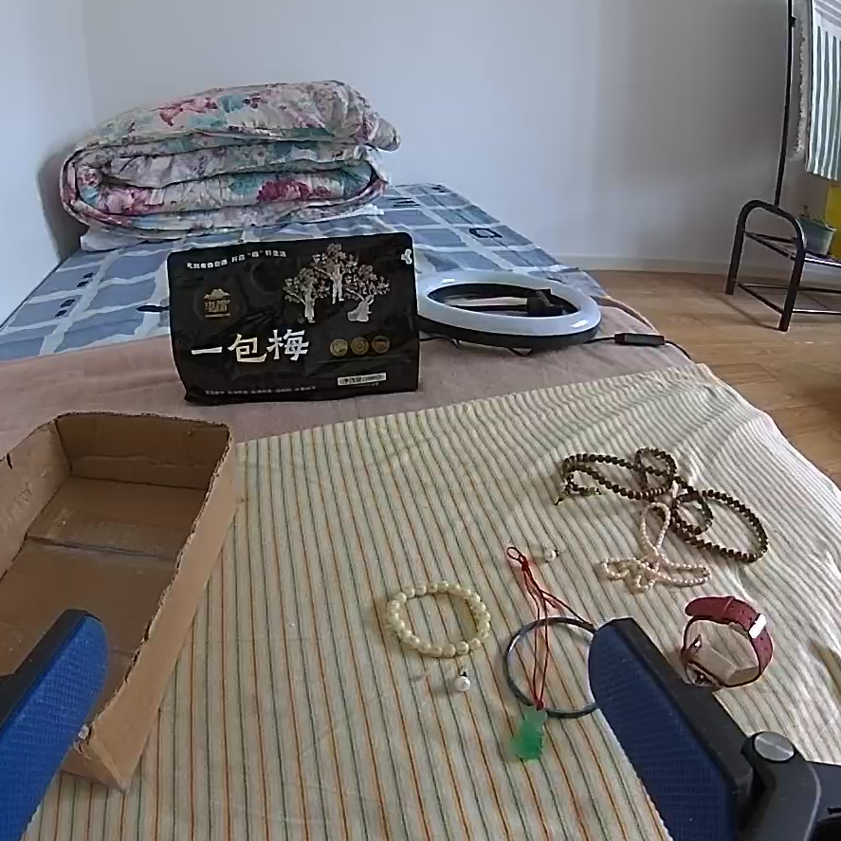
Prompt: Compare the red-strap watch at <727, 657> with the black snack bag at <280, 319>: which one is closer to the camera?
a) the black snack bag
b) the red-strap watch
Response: b)

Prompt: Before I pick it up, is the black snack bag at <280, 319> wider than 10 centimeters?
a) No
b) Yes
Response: b)

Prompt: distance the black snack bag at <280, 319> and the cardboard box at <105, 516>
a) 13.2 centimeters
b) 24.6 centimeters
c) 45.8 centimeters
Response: b)

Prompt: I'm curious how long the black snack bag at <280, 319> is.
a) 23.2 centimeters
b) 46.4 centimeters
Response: a)

